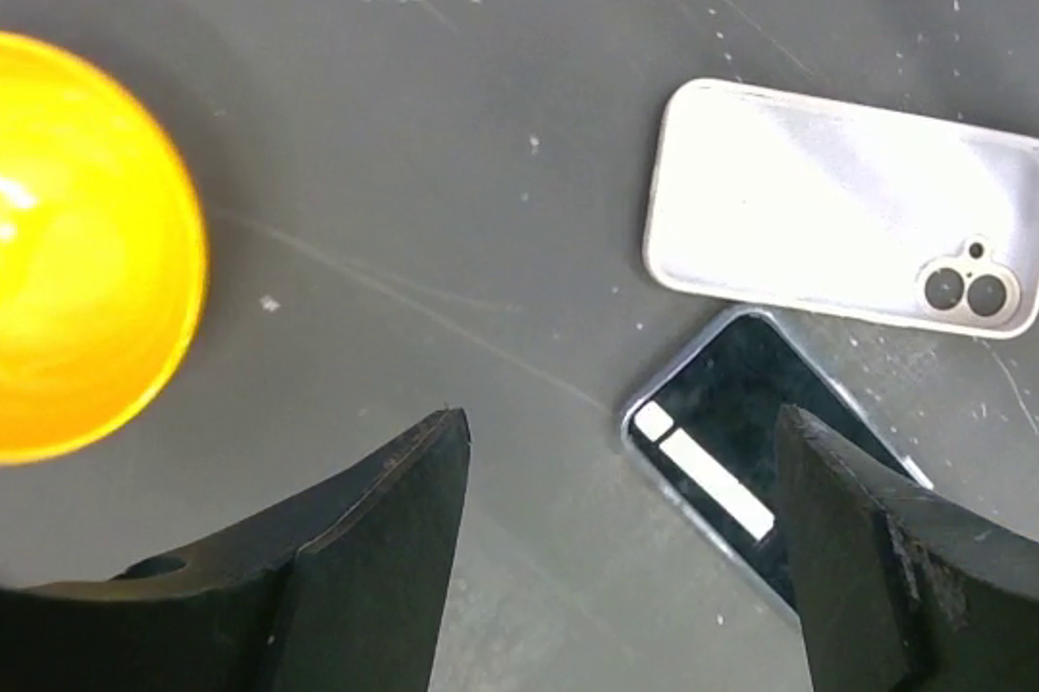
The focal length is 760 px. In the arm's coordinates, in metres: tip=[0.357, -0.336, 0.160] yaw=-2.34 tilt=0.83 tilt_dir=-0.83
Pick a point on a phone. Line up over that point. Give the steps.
Phone: at (793, 201)
Spot straight below the gripper: (599, 368)
Gap right in the image ≈ 0.073 m
Gap up in the image ≈ 0.062 m
Image right, in the arm's axes = (cos(yaw), sin(yaw)) = (cos(-2.34), sin(-2.34)) = (-0.696, -0.718)
Image up, in the arm's axes = (-sin(yaw), cos(yaw)) = (0.718, -0.696)
Move = gap right * image right + gap up * image up = 0.073 * (-0.696, -0.718) + 0.062 * (0.718, -0.696) = (-0.006, -0.096) m
New position = tip + move = (0.357, -0.336) + (-0.006, -0.096) = (0.351, -0.432) m
Distance to move = sqrt((-0.006)^2 + (-0.096)^2) = 0.096 m
Lined up to begin with (within 0.02 m)? 0.096 >= 0.02, so no
